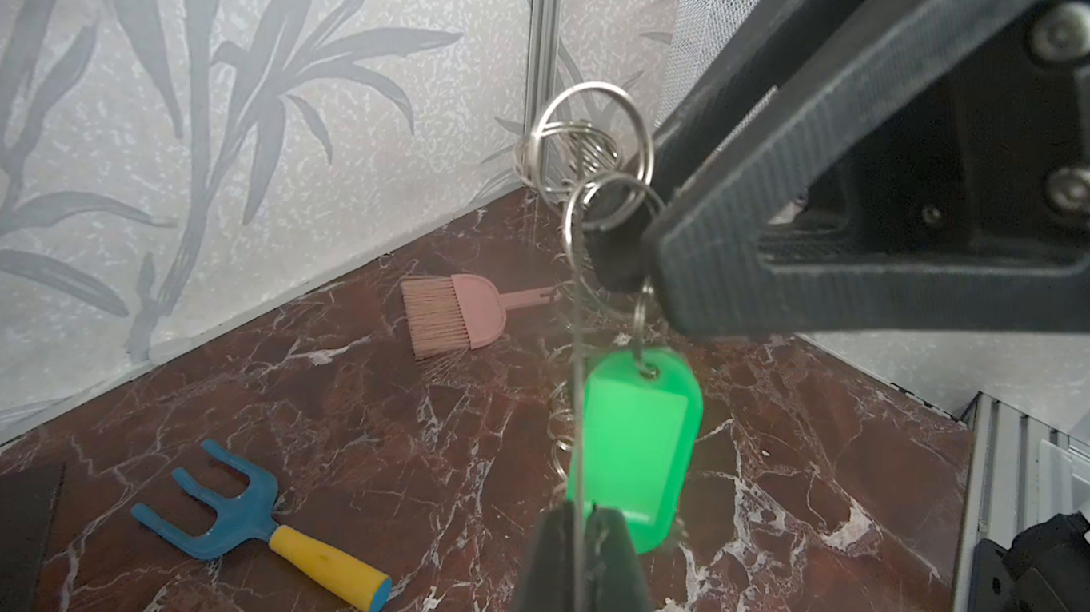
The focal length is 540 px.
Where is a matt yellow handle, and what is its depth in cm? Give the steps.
Pixel: (330, 566)
Edge pixels: (276, 530), (385, 600)
Apparent size = √((385 − 276)² + (600 − 530)²) = 130 px
Actual size ≈ 10.2 cm
Distance = focal length × actual size ÷ apparent size = 540 × 10.2 ÷ 130 = 42.4 cm
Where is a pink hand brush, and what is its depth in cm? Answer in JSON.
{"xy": [458, 307], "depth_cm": 66.5}
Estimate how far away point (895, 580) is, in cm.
47.2
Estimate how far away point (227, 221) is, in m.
0.598
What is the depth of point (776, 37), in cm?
10.8
